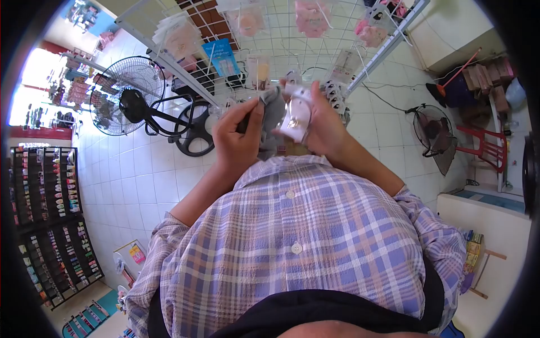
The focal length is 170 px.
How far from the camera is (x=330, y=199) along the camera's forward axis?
204 mm

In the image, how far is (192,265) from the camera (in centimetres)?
15.0

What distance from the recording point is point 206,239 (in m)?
0.186

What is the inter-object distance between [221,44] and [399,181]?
55.8cm

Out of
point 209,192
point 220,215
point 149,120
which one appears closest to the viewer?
point 220,215

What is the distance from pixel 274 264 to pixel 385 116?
1.609m

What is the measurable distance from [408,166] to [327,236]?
163.5cm

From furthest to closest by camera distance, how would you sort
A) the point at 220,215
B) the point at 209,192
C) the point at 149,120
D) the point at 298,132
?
the point at 149,120 > the point at 298,132 > the point at 209,192 > the point at 220,215

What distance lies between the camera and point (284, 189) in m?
0.243

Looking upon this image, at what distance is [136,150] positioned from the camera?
4.608 ft

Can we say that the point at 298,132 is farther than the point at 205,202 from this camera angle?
Yes

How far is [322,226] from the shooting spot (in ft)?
0.599

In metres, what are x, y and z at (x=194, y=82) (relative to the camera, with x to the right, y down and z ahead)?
(-0.306, -0.366, 0.569)

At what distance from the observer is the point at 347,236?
6.56 inches

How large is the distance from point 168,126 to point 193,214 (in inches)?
52.98

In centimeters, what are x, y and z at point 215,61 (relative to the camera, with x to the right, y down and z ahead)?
(-17.4, -35.4, 43.4)

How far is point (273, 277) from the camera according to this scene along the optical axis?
0.156 metres

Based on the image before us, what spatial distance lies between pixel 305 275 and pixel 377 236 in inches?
3.22

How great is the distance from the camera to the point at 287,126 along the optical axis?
0.325 m

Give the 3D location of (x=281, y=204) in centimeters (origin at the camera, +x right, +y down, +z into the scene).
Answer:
(1.3, 3.9, 22.3)

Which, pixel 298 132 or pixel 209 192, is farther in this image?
pixel 298 132

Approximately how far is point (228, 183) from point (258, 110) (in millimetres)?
126
